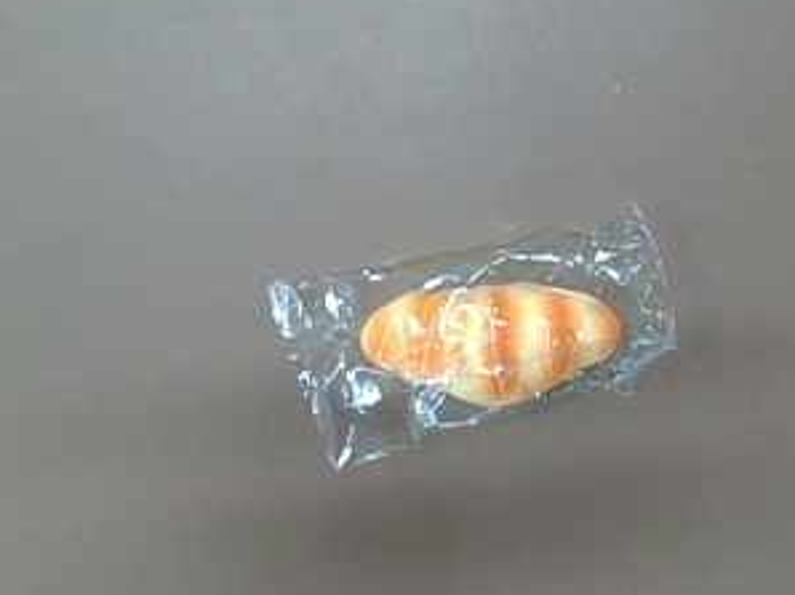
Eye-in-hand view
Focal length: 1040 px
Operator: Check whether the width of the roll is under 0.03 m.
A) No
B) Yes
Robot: A)
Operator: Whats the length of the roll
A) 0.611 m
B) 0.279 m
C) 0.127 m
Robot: C)
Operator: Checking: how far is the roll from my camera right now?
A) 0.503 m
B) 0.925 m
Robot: A)
